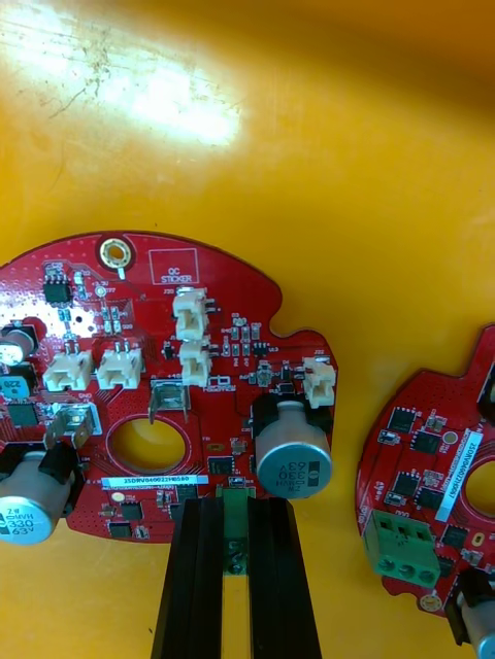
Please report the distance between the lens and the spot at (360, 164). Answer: 3.4 inches
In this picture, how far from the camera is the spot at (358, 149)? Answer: 3.4 inches
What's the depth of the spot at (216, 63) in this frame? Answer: 3.2 inches
